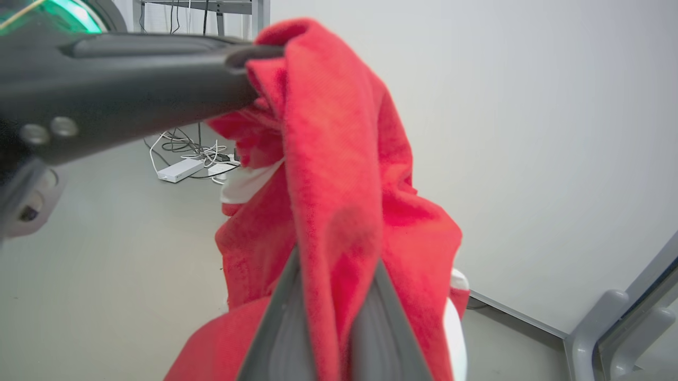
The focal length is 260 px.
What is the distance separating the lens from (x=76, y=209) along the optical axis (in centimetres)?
89.1

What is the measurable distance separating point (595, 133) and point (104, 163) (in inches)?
68.12

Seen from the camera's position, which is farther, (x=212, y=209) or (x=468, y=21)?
(x=212, y=209)

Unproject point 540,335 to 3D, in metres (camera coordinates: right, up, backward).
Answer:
(0.536, -0.385, -0.654)

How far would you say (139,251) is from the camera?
75.6cm

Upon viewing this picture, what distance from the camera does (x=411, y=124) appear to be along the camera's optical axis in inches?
23.46

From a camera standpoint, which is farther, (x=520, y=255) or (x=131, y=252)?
(x=131, y=252)

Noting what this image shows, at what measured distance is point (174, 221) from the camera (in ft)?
2.913

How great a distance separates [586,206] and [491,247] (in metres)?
0.200

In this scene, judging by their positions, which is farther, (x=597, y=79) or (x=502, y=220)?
(x=502, y=220)

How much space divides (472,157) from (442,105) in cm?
13.0

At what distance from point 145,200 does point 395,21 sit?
3.403 ft

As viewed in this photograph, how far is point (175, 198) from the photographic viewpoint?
100.4 cm

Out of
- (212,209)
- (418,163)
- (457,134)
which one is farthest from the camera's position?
(212,209)

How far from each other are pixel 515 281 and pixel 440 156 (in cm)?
34.8

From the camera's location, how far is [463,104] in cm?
52.4

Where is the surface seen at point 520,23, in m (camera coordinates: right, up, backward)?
(0.319, 0.289, -0.430)

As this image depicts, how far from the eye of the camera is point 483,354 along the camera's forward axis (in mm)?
598

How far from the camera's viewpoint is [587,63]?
40.2 centimetres

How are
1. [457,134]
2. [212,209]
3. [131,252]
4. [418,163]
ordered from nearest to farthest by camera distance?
[457,134]
[418,163]
[131,252]
[212,209]

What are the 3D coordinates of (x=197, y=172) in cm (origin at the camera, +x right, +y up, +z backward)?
(-65.0, 8.0, -120.1)

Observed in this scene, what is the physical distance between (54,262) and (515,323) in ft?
4.234

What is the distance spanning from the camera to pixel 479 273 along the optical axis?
0.639 metres
